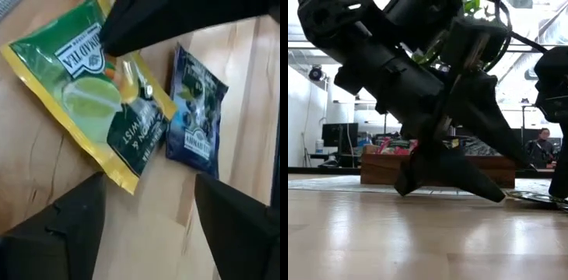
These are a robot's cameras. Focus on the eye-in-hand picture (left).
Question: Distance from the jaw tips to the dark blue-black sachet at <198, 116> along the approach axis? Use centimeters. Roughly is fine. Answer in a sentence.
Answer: The along-axis distance from the fingertips to the dark blue-black sachet at <198, 116> works out to 6 cm.

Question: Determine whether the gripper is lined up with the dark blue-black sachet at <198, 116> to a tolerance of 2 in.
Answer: yes

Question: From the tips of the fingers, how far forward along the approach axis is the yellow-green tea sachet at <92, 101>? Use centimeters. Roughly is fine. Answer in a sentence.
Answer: Only counting the approach direction, the yellow-green tea sachet at <92, 101> is forward of the fingertip plane by 1 cm.

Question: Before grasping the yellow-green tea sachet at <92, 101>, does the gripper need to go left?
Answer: yes

